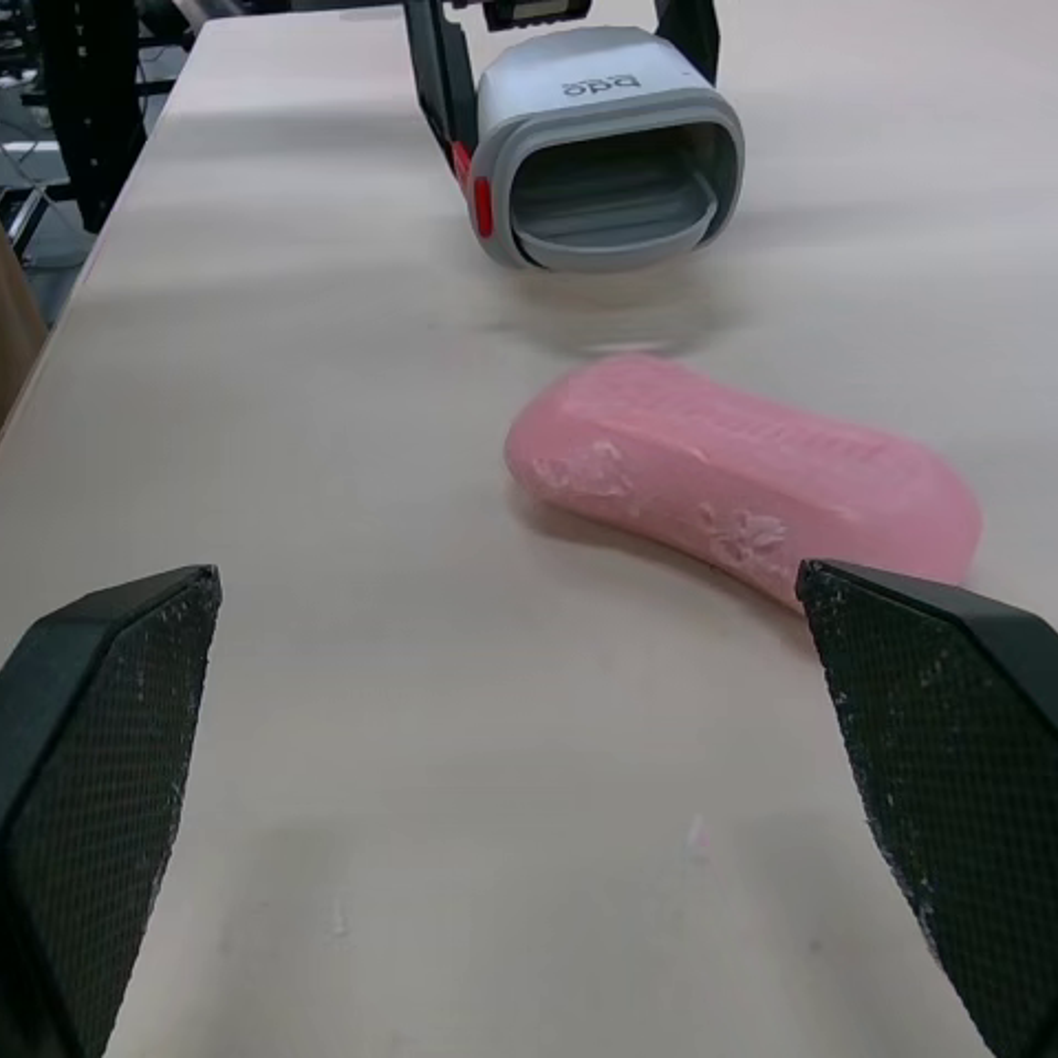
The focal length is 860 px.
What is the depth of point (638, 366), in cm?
18.7
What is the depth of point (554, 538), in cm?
17.1
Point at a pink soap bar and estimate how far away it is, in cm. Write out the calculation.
Location: (748, 483)
Endpoints: (520, 415), (968, 562)
Size in the image = sqrt((968 - 520)^2 + (562 - 415)^2) = 472 px
Physical size ≈ 8.9 cm
Distance from the camera = focal length * physical size / size in the image = 860 * 8.9 / 472 = 16.2 cm
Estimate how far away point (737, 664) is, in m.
0.143
